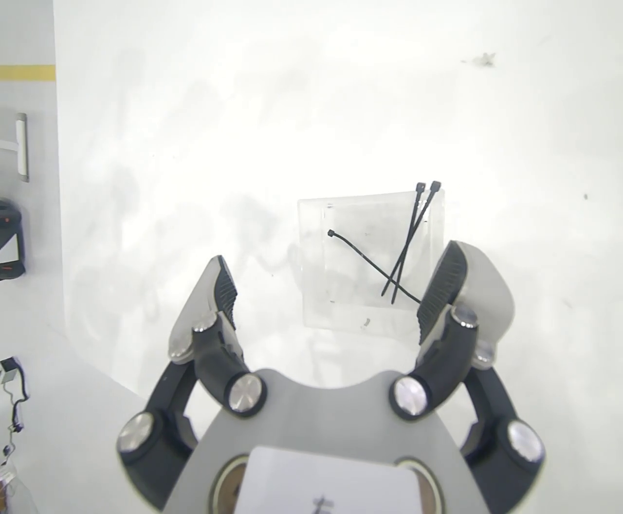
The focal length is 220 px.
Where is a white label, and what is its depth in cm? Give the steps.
Position in the image: (282, 481)
Edges: (243, 480), (417, 480)
Apparent size = 417 - 243 = 174 px
Real size ≈ 3.4 cm
Distance = focal length · real size / apparent size = 220 · 3.4 / 174 = 4.3 cm
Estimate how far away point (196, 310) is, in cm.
8.8
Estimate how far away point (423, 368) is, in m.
0.065
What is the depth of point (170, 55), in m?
0.234
